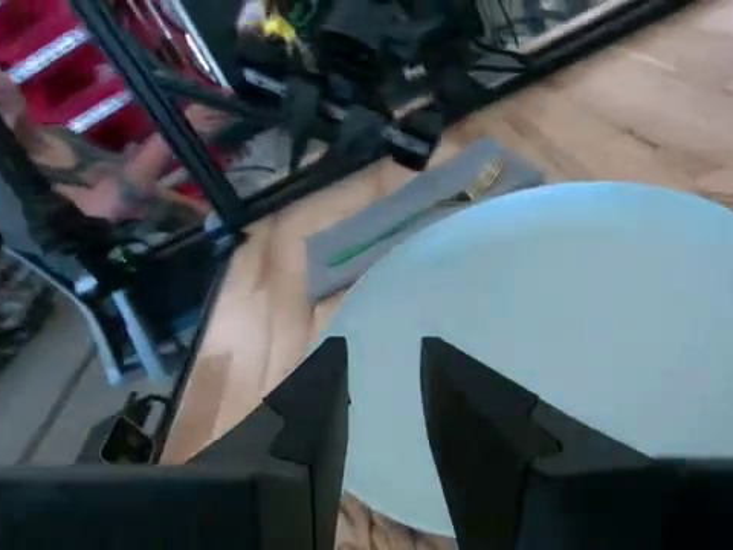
Operator: What is the true 3D distance from point (194, 171) to point (579, 326)? Reply in plain English.
Robot: Somewhere around 56.0 cm.
Operator: What is the true 3D distance from point (457, 266) to point (532, 165)? Reply in plain English.
Robot: Somewhere around 16.5 cm.
Operator: What is the true 3D distance from point (544, 423) to point (329, 176)? Reply in plain English.
Robot: Somewhere around 66.4 cm.
Operator: Can you tell how far point (457, 266) is from the camera? Reply in plain English.
Robot: 38.5 cm from the camera.
